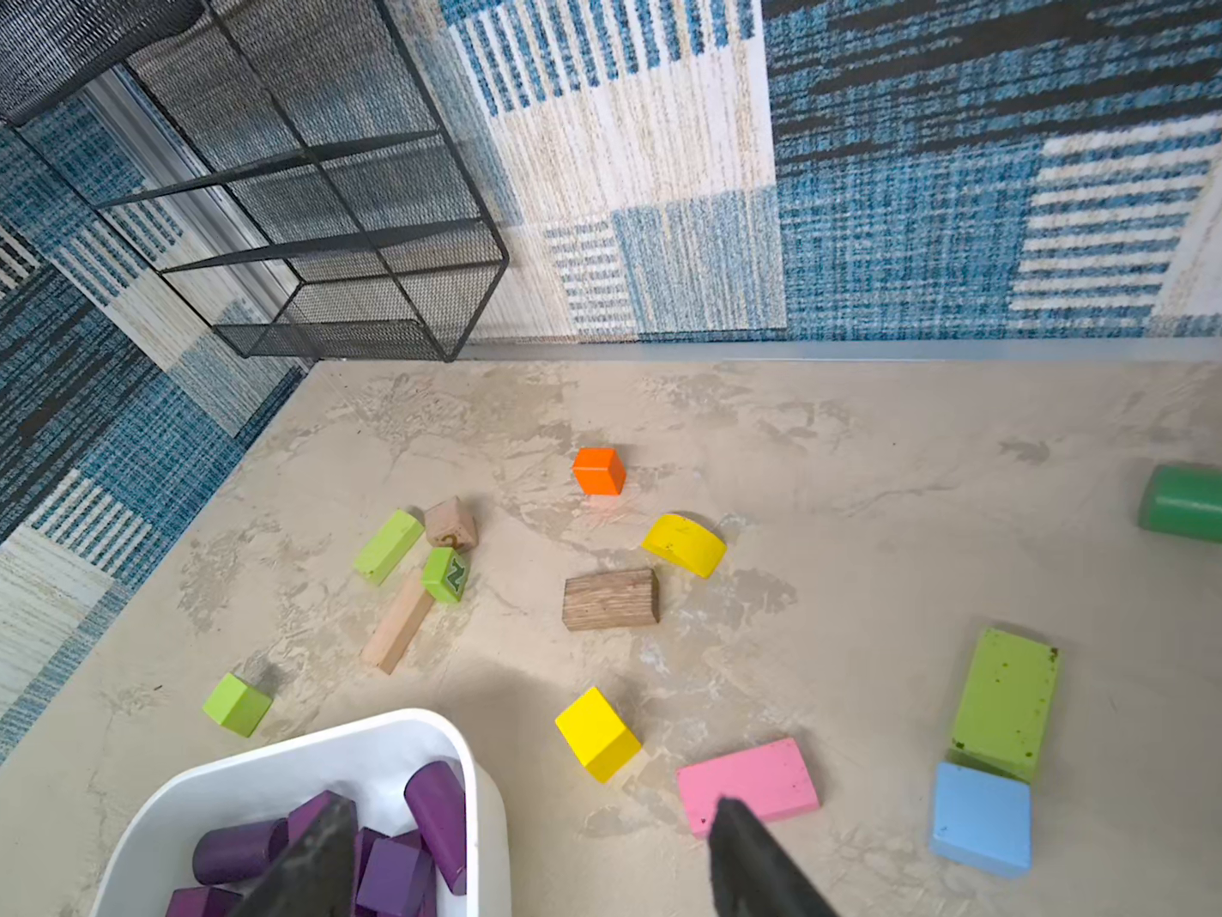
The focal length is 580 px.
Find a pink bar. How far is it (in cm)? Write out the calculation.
Position in the image: (763, 778)
Edges: (684, 807), (807, 772)
Size in pixels = sqrt((807 - 684)**2 + (807 - 772)**2) = 128 px
Real size ~ 6.1 cm
Depth = focal length * real size / size in pixels = 580 * 6.1 / 128 = 27.6 cm
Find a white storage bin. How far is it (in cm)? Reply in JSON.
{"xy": [357, 760], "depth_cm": 35.6}
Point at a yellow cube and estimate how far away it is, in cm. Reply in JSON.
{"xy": [597, 735], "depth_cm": 31.1}
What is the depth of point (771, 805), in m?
0.273
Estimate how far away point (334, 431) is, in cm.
66.4
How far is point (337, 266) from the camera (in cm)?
66.7
